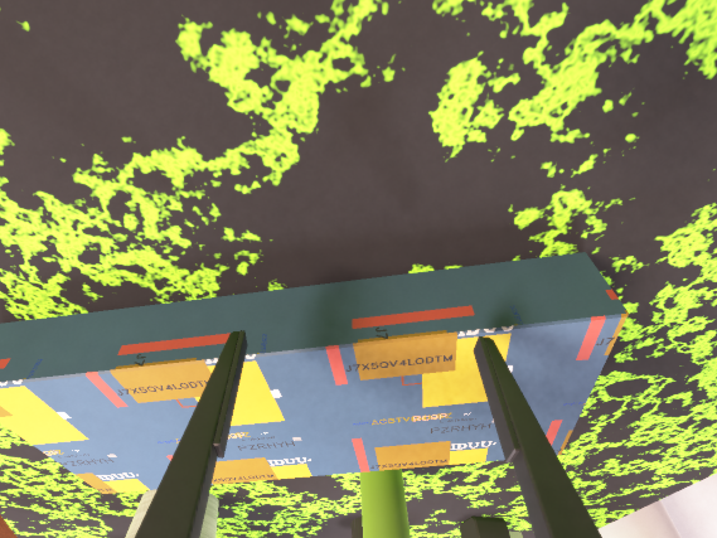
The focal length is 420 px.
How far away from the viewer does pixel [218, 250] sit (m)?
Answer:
0.152 m, roughly.
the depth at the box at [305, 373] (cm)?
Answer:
I'd estimate 15.3 cm.
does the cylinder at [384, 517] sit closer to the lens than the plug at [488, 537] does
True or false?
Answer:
true
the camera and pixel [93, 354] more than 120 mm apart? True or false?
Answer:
true
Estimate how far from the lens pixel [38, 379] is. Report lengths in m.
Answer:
It's 0.147 m away.
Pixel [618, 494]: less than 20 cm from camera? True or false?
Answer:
false
